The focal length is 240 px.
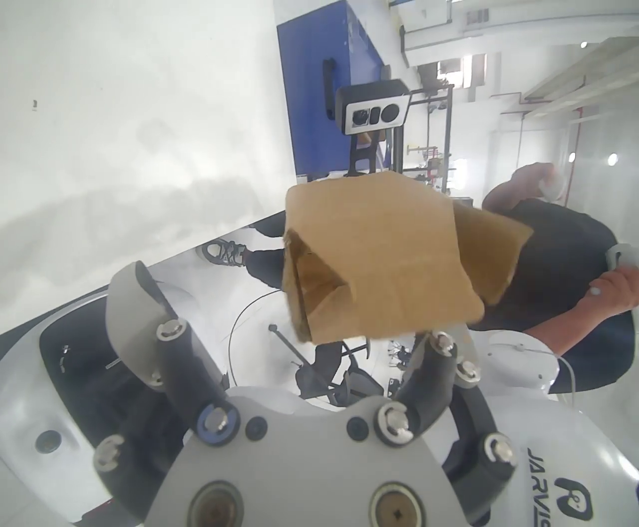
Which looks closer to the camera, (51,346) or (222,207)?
(222,207)

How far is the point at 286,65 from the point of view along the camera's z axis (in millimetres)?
623

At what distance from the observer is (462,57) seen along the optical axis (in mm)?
4633

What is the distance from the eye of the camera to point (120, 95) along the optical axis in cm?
28.7

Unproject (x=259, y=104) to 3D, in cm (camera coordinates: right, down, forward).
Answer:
(-11.3, -35.6, 52.4)

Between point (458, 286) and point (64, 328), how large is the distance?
827mm

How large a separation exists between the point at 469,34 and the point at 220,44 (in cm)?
625.7

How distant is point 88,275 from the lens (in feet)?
0.908

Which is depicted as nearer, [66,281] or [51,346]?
[66,281]

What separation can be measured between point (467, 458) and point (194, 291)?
1.265m

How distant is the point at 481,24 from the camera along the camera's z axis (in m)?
3.958

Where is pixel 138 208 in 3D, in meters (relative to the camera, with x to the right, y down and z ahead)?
(-0.239, -0.076, 0.322)

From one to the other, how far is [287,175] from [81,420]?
0.777 metres

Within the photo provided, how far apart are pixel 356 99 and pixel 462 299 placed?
21.1 cm

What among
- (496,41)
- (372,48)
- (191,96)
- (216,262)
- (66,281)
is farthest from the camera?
(496,41)

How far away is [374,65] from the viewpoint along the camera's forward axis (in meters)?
0.847

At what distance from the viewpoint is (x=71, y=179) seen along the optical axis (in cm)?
25.4

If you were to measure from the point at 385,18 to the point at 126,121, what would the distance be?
5.521 meters

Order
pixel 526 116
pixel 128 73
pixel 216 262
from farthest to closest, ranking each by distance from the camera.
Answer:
pixel 526 116 → pixel 216 262 → pixel 128 73

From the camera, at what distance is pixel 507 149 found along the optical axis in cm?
532.6

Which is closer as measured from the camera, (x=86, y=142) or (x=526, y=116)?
(x=86, y=142)

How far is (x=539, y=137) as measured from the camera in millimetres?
5029

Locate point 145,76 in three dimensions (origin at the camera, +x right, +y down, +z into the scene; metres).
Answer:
(-0.230, -0.260, 0.310)
